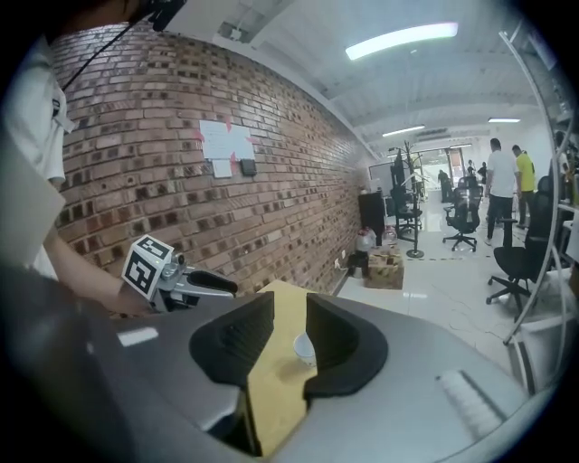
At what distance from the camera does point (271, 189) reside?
0.839m

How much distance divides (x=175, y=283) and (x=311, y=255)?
3.421 ft

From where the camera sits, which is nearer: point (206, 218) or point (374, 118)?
point (206, 218)

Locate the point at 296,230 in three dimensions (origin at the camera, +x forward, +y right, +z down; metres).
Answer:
(0.995, 0.046, 0.027)

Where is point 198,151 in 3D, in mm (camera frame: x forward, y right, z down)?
(511, -418, -343)

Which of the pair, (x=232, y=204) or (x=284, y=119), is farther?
(x=284, y=119)

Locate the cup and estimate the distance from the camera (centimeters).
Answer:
(304, 344), 29.3 centimeters

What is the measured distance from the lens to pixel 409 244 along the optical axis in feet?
6.639

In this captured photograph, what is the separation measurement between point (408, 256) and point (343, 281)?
3.926ft

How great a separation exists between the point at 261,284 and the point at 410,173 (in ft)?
7.568

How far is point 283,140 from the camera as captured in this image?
3.048 feet

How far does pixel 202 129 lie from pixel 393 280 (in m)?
2.038

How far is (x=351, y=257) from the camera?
1.799 m

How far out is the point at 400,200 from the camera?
2192 millimetres

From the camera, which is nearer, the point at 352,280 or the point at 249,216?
the point at 249,216

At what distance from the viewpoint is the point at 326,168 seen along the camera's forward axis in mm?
1417

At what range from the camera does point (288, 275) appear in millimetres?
916

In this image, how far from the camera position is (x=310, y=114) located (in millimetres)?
1268
